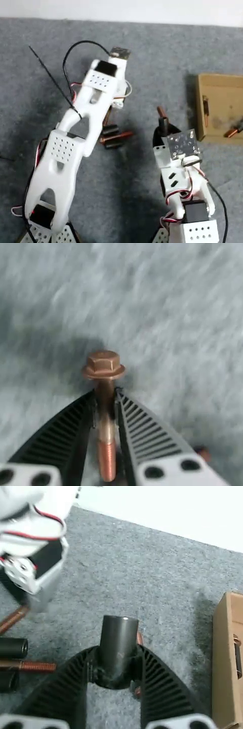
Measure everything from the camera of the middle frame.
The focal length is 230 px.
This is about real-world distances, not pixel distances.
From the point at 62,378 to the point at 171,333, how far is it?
7.7 centimetres

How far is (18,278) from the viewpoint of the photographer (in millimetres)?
135

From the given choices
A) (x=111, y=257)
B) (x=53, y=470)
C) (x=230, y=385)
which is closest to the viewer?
(x=53, y=470)

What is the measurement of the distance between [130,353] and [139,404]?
4.1cm

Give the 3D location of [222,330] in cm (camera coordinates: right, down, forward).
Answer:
(6.3, -2.1, 14.6)

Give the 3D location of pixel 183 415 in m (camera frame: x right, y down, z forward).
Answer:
(0.043, 0.036, 0.162)

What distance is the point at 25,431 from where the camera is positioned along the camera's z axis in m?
0.164

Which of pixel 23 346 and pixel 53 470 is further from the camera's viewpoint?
pixel 23 346

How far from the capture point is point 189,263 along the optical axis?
135mm

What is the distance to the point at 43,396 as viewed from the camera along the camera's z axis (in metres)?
0.156

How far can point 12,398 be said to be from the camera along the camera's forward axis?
0.156 meters

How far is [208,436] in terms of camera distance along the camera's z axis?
0.546 ft

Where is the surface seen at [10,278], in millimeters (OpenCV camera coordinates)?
(-67, -52, 135)

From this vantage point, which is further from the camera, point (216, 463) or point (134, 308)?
point (216, 463)

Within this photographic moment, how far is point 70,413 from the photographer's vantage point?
0.364ft

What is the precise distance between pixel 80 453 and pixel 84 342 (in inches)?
2.81

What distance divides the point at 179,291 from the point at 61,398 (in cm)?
10.4

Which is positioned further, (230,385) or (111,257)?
(230,385)

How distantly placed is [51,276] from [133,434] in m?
0.102

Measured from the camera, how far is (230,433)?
0.166 metres

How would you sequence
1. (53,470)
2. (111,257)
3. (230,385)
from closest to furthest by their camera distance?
(53,470) → (111,257) → (230,385)

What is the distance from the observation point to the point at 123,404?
4.78 inches

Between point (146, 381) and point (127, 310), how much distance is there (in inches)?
1.90
